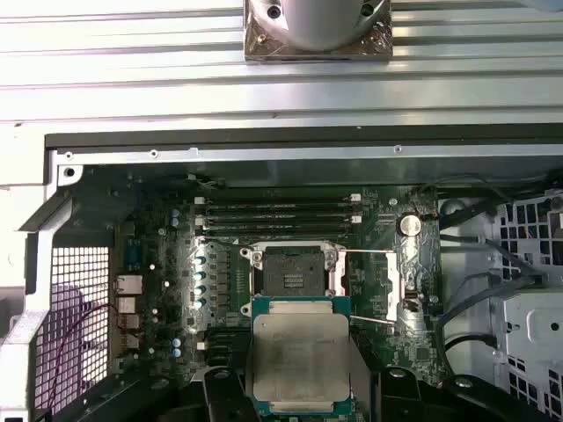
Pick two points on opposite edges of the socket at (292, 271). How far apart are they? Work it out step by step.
Actual span ≈ 5.9 cm
Endpoints: (263, 271), (325, 271)
Apparent span = 325 − 263 = 62 px
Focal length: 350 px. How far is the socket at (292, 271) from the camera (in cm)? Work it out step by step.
Distance = focal length × actual span / apparent span = 350 × 5.9 / 62 = 33.3 cm
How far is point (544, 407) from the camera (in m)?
0.287
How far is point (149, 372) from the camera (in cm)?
33.2
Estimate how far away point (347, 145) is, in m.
0.196
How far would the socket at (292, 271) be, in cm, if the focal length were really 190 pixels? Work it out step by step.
Distance = focal length × actual span / apparent span = 190 × 5.9 / 62 = 18.1 cm
